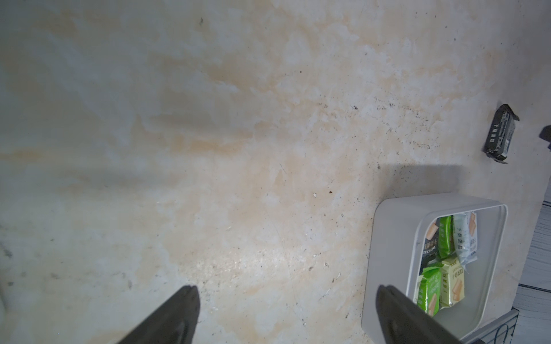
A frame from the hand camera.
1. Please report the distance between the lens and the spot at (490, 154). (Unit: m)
It's 0.310 meters away.
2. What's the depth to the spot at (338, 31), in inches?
The camera is 7.0 inches from the spot at (338, 31).
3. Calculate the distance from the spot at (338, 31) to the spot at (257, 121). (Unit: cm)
Just about 11.1 centimeters.
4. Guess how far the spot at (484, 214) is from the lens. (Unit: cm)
The spot at (484, 214) sits about 26.7 centimeters away.
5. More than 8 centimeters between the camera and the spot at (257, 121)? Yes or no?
yes
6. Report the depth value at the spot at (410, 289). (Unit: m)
Approximately 0.201 meters.
